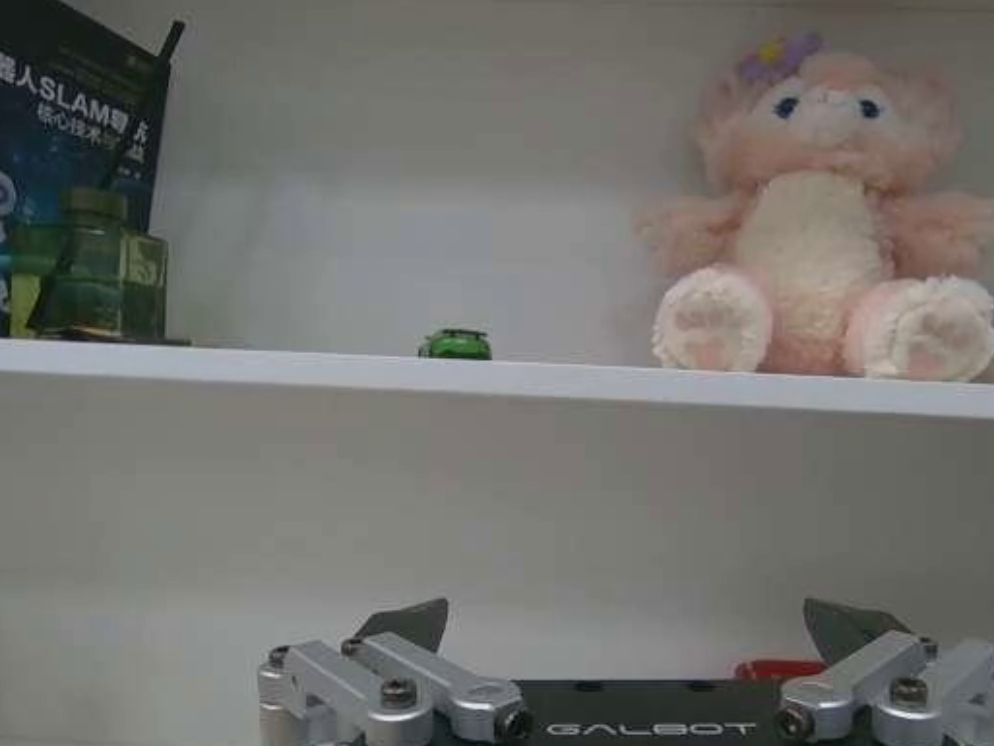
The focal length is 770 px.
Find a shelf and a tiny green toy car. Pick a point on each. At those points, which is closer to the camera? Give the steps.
Shelf: at (547, 380), depth ≈ 41.3 cm
Tiny green toy car: at (454, 343), depth ≈ 47.5 cm
Depths: 41.3 < 47.5
Closer: shelf
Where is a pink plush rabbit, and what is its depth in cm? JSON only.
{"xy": [812, 227], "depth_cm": 51.0}
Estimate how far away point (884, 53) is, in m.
0.630
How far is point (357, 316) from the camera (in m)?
0.656
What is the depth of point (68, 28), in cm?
56.3
